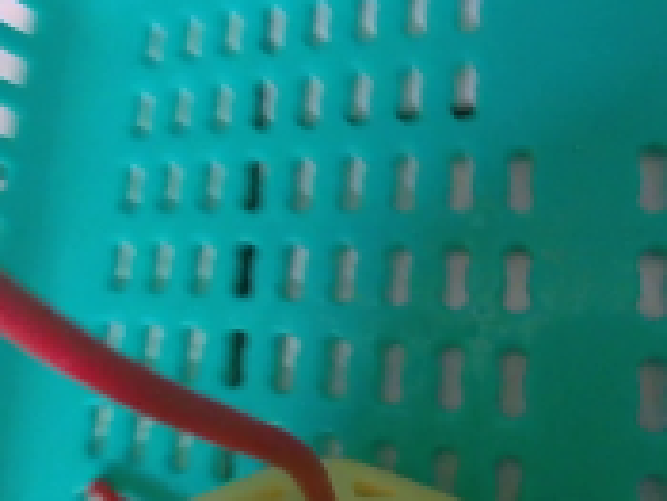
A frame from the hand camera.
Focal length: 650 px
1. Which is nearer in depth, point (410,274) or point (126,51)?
Point (410,274)
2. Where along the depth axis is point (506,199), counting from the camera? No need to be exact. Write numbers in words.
Eleven centimetres
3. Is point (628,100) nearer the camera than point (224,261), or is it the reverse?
Point (628,100)
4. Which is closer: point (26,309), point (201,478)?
Point (26,309)
